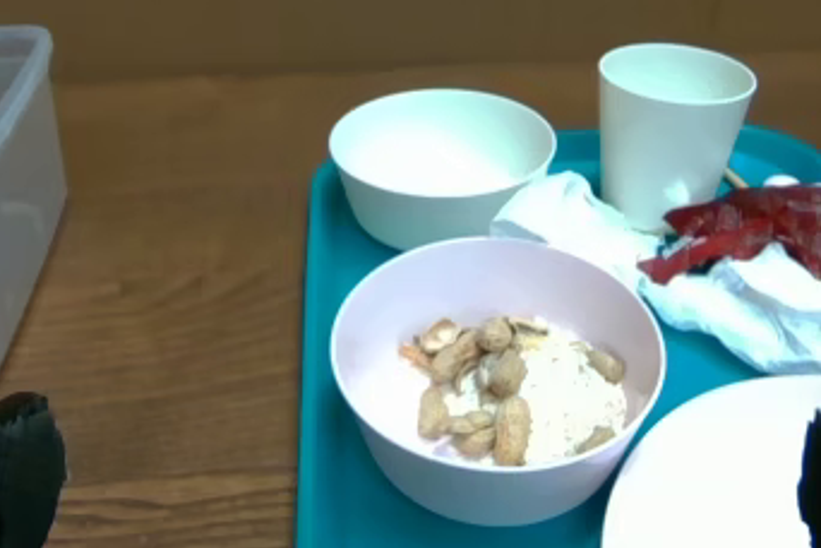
<question>Relative to the napkin seen at x=781, y=318, how far left/right, up/down and forward/back is the teal tray seen at x=375, y=544, using the camera's directions? Roughly is fine.</question>
<answer>164 millimeters left; 64 millimeters down; 62 millimeters back</answer>
<question>Toward the teal tray seen at x=375, y=544, does the cup need to move up or down in the image?</question>
<answer>Down</answer>
<question>Left or right: which way does the cup travel to reach the teal tray seen at x=375, y=544 in this shot?</question>
<answer>Left</answer>
<question>How should the white round plate seen at x=702, y=527 be displaced, using the camera's left/right, up/down and forward/back directions, so that it sits where the teal tray seen at x=375, y=544 is? Roughly is fine.</question>
<answer>110 millimeters left; 5 millimeters down; 0 millimeters back</answer>
